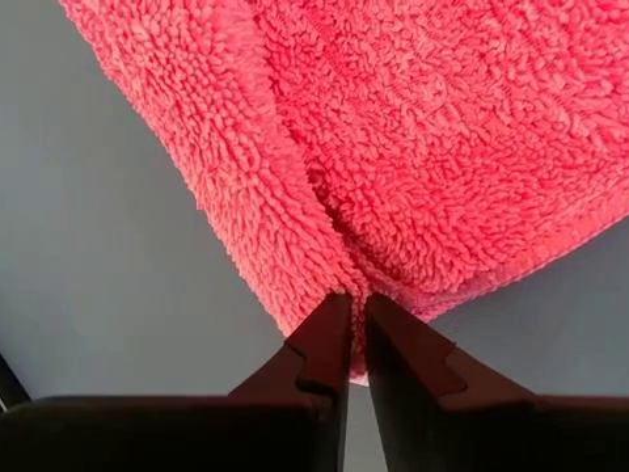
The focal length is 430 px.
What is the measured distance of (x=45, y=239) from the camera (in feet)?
0.544

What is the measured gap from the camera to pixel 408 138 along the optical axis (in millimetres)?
106

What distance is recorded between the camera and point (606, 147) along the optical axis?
91mm

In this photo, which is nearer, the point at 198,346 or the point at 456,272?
the point at 456,272

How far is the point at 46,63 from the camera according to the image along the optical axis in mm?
151

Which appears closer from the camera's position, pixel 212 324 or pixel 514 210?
pixel 514 210

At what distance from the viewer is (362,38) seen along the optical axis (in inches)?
4.11

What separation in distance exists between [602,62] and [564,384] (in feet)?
0.246

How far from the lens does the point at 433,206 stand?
0.345ft

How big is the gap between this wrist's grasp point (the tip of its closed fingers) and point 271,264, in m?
0.024

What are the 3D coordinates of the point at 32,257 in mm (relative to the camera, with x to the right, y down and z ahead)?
(-115, 9, 170)

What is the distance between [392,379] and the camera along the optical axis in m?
0.075

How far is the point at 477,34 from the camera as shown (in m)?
0.096

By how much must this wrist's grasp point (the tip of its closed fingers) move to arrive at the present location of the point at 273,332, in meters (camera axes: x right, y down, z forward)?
(-0.023, 0.011, 0.024)

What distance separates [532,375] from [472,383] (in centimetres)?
5.7

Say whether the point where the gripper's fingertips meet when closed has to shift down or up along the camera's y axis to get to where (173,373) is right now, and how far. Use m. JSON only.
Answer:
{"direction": "down", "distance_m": 0.030}

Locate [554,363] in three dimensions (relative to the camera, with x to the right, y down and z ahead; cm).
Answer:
(5.9, 3.2, 10.4)

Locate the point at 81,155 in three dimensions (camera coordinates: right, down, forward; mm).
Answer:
(-84, -29, 151)

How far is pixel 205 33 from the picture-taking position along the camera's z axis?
0.345 feet

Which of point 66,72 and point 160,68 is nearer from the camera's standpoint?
point 160,68

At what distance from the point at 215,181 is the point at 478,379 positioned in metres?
0.080

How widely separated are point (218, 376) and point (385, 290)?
71mm

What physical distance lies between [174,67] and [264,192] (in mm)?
39

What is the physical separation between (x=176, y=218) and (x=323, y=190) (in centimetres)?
5.6

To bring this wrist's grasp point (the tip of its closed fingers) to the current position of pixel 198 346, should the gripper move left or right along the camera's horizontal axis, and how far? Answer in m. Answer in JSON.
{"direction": "left", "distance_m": 0.050}
